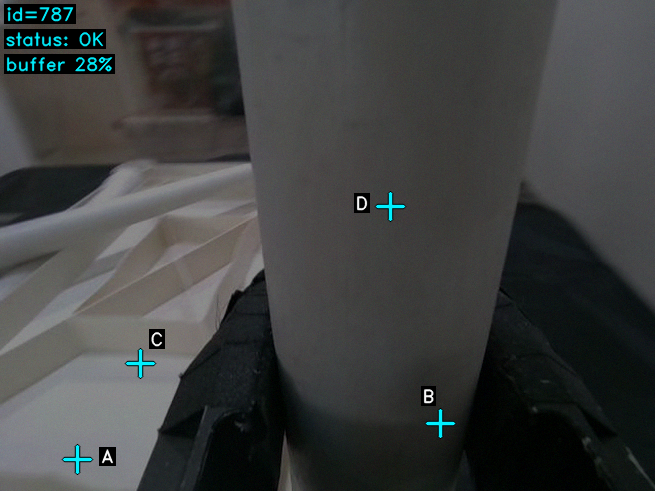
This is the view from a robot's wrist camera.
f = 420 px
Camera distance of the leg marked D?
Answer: Maybe 49 mm.
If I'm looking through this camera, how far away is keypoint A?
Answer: The depth is 200 mm.
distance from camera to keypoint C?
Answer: 252 mm, roughly.
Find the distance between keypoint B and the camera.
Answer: That's 63 mm.
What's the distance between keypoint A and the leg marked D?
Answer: ~225 mm
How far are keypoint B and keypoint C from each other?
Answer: They're about 235 mm apart.
